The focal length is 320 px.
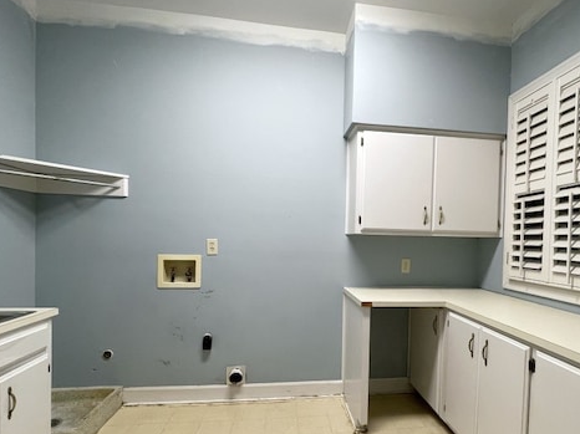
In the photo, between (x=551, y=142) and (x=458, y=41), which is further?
(x=458, y=41)

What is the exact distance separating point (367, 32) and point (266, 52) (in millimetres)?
772

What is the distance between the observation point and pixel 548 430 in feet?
3.35

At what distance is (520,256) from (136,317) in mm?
2775

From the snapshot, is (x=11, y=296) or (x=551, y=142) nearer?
(x=551, y=142)

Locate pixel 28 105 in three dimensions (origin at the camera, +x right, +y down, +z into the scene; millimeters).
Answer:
(-1726, -727, 2495)

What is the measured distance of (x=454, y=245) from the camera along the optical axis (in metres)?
2.51

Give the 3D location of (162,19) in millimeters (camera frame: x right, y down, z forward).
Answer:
(-882, -1400, 2595)

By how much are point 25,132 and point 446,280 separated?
10.7 feet

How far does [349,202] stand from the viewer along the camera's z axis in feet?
8.16

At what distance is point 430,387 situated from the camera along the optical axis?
2.01 meters

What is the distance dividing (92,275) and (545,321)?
9.44 feet

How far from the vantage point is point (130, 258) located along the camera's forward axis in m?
2.49

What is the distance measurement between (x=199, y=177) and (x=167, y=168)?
0.76ft

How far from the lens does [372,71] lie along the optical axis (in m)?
2.25

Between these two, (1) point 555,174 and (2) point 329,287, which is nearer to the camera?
(1) point 555,174

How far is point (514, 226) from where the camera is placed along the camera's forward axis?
2.09 m

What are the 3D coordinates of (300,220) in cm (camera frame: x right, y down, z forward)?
(10, 4, 252)

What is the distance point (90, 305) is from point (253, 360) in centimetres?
123

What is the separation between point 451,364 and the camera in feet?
5.76

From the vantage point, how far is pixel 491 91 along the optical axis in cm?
226
